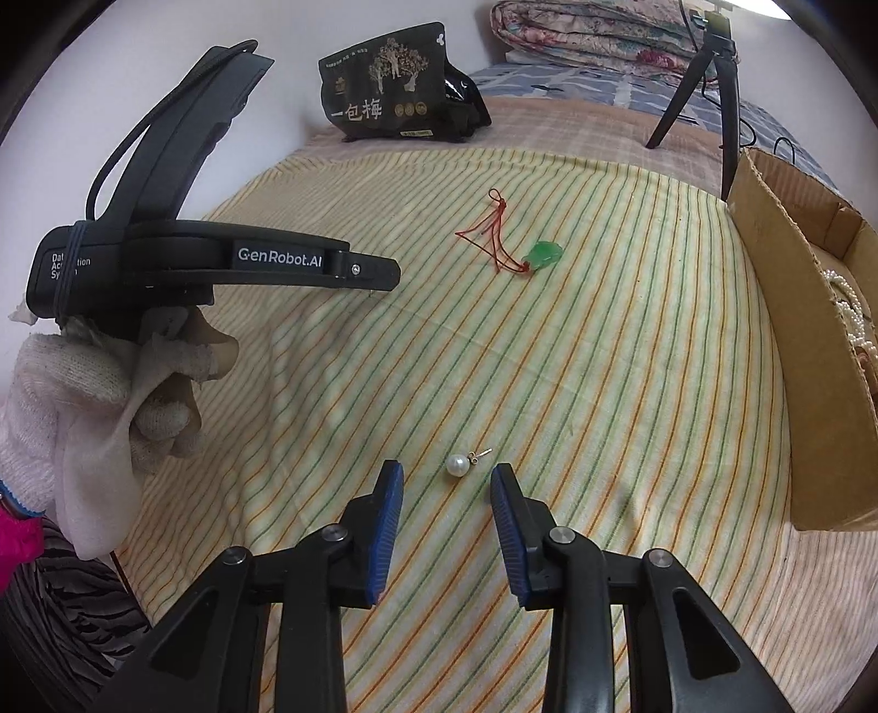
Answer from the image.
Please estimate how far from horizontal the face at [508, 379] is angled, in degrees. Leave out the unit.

0

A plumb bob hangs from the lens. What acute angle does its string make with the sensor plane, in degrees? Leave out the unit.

54

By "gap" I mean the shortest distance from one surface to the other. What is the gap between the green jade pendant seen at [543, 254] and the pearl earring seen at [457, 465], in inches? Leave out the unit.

4

